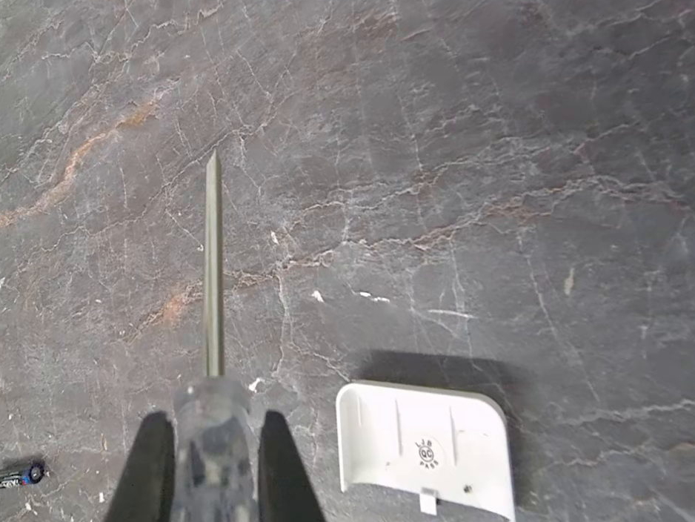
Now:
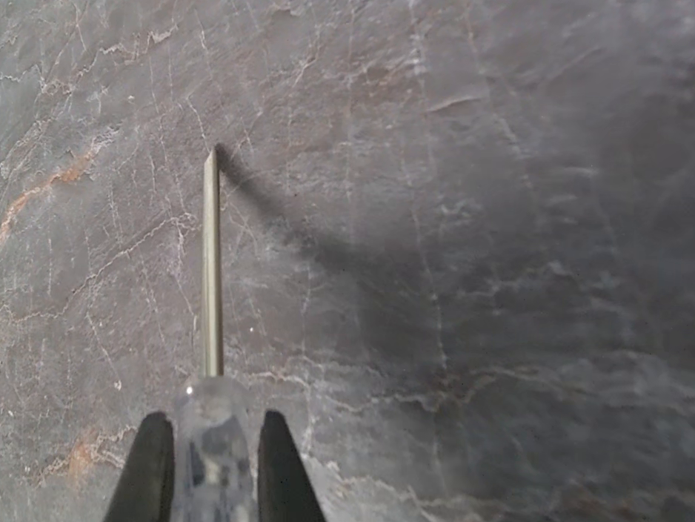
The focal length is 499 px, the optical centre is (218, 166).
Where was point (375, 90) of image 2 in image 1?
[370, 32]
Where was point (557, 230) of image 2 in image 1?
[472, 90]
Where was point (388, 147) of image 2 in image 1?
[381, 62]
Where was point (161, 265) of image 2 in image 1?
[228, 162]
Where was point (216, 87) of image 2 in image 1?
[260, 41]
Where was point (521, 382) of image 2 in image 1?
[459, 166]
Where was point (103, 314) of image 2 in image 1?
[181, 206]
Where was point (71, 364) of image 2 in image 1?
[155, 248]
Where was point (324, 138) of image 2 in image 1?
[341, 63]
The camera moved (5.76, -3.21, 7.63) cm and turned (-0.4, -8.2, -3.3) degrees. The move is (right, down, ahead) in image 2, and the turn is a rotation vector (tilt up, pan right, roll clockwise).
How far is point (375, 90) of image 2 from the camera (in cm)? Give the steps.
Match in image 1: (370, 32)
Lens distortion: small, but non-square pixels can throw off triangulation
Depth ≈ 11.9 cm
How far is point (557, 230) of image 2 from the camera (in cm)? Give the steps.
Match in image 1: (472, 90)
Lens distortion: small
With the camera's turn undone = (472, 90) rotated by (0.4, 8.2, 3.3) degrees = (575, 98)
Disparity in y = 98 − 230 = -132 px
Pixels from centre = 98 − 166 = -68 px
Depth = (focal length × move down − pixels from centre × move ahead) ÷ disparity = (499 × (-3.21) − (-68) × 7.63) ÷ (-132) = (-1601.79 − (-518.84)) ÷ (-132) = -1082.95 ÷ (-132) = 8.2 cm
